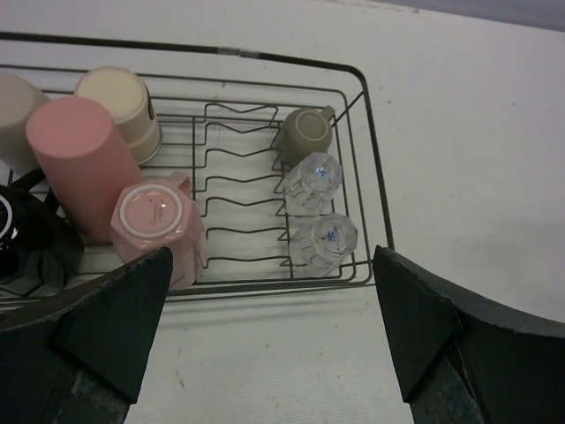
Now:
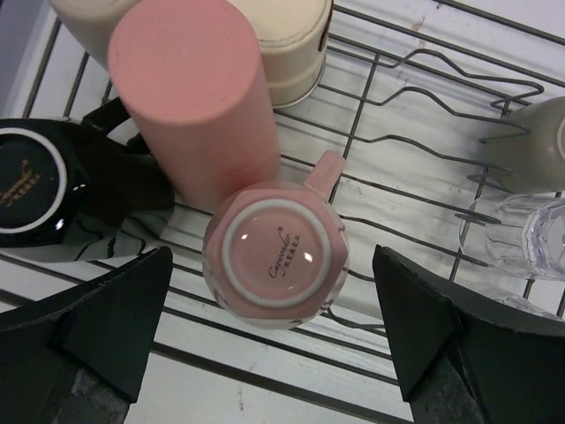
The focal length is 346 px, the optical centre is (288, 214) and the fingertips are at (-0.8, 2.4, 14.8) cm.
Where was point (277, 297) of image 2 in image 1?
[157, 231]
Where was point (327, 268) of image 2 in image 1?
[181, 211]
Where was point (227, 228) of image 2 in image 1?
[120, 208]
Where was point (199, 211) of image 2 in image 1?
[103, 249]
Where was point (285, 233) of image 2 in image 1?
[154, 201]
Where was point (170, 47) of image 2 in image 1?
[61, 123]
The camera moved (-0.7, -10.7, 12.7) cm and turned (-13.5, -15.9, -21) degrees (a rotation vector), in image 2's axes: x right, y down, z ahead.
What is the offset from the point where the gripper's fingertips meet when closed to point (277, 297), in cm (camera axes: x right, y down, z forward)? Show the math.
Same point in image 1: (157, 231)
Lens distortion: small
With the camera's turn undone = (157, 231) rotated by (13.5, 15.9, 21) degrees = (272, 122)
Disparity in y = 122 - 297 = -175 px
Pixels from centre = 122 - 214 = -92 px
Depth = (focal length * move down - pixels from centre * move ahead) / disparity = (346 * (-10.7) - (-92) * 12.7) / (-175) = (-3702.2 - (-1168.4)) / (-175) = -2533.8 / (-175) = 14.5 cm
Right of the camera = (x - centre x) * depth / focal length = (277 - 288) * 14.5 / 346 = -0.5 cm
Down from the camera = (y - centre y) * depth / focal length = (297 - 214) * 14.5 / 346 = 3.5 cm
Offset = (right, down, depth) - fingertips = (-0.5, 3.5, 14.5) - (-0.8, 2.4, 14.8) = (0.3, 1.1, -0.3) cm
Between the fingers? yes
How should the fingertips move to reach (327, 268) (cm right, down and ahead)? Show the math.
Same point in image 1: (181, 211)
Lens distortion: small
With the camera's turn undone = (181, 211) rotated by (13.5, 15.9, 21) degrees = (299, 110)
Disparity in y = 110 - 268 = -158 px
Pixels from centre = 110 - 214 = -104 px
Depth = (focal length * move down - pixels from centre * move ahead) / disparity = (346 * (-10.7) - (-104) * 12.7) / (-158) = (-3702.2 - (-1320.8)) / (-158) = -2381.4 / (-158) = 15.1 cm
Right of the camera = (x - centre x) * depth / focal length = (327 - 288) * 15.1 / 346 = 1.7 cm
Down from the camera = (y - centre y) * depth / focal length = (268 - 214) * 15.1 / 346 = 2.4 cm
Offset = (right, down, depth) - fingertips = (1.7, 2.4, 15.1) - (-0.8, 2.4, 14.8) = (2.5, 0.0, 0.3) cm
Between the fingers? maybe
